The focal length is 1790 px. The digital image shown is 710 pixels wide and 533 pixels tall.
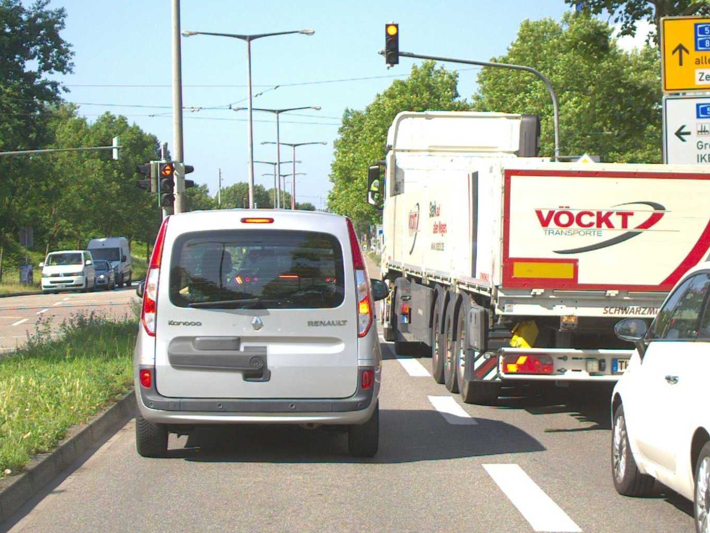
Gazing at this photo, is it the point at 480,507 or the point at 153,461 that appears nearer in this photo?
the point at 480,507

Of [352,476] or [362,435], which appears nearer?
[352,476]

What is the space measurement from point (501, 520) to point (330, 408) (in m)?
2.44

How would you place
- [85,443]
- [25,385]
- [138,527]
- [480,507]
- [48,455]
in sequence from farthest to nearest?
[25,385]
[85,443]
[48,455]
[480,507]
[138,527]

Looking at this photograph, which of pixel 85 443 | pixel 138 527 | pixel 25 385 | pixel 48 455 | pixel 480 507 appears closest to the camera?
pixel 138 527

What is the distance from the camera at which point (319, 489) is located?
37.0ft

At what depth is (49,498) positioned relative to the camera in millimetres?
10797

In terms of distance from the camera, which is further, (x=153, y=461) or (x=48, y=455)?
(x=153, y=461)

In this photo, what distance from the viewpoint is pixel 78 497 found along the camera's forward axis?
10.8 meters

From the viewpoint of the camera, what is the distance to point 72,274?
76274 mm

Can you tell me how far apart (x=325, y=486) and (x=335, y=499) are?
0.61 m

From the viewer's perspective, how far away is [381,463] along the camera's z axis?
1266 cm

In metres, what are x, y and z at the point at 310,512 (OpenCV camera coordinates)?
(-0.25, 1.39, 10.19)

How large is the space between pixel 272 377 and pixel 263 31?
60530 mm

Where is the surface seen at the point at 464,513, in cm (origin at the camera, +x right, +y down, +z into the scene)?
(63, 140, 1026)

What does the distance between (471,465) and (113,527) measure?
3579 millimetres

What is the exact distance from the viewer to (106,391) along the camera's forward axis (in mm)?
15227

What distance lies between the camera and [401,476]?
11911 mm

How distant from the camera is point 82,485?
37.4ft

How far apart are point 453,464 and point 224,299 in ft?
6.51

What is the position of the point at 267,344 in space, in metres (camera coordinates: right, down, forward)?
(-0.60, 0.53, 12.29)

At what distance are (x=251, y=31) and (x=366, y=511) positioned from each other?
62.6 meters

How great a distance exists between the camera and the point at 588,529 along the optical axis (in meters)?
9.69
